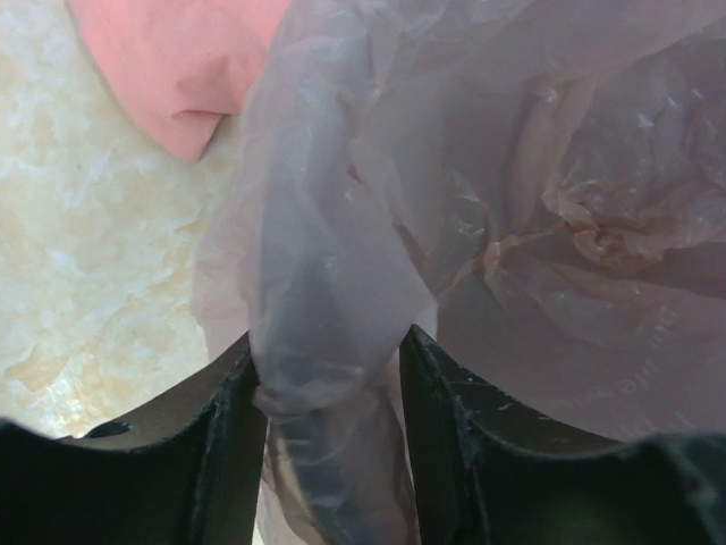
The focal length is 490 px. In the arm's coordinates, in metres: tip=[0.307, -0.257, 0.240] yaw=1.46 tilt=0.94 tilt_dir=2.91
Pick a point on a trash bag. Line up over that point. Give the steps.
Trash bag: pixel (503, 144)
Spot straight below the gripper: (336, 336)
Offset right in the image ≈ 0.117 m
Offset up in the image ≈ 0.104 m
Image right, in the arm's axes = (cos(yaw), sin(yaw)) = (cos(1.46), sin(1.46)) = (0.111, 0.994)
Image up, in the arm's axes = (-sin(yaw), cos(yaw)) = (-0.994, 0.111)
Move = offset right × image right + offset up × image up = 0.117 × (0.111, 0.994) + 0.104 × (-0.994, 0.111) = (-0.090, 0.128) m
Target = tip + move = (0.307, -0.257) + (-0.090, 0.128) = (0.217, -0.129) m
Distance to move = √((-0.090)² + 0.128²) = 0.156 m
Lined up before the move (within 0.02 m)? 0.156 ≥ 0.02, so no
